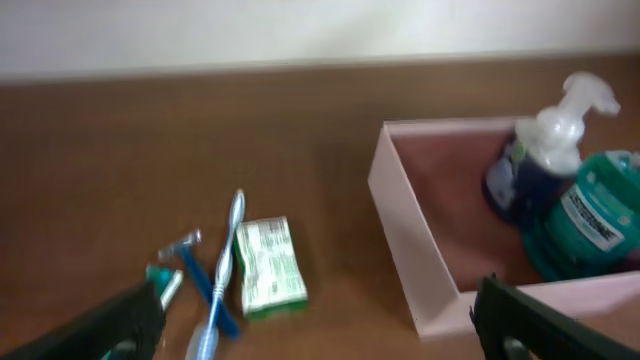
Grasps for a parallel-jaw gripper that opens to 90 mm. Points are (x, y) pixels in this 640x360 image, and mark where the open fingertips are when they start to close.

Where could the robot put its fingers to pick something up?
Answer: [[231, 279], [304, 262]]

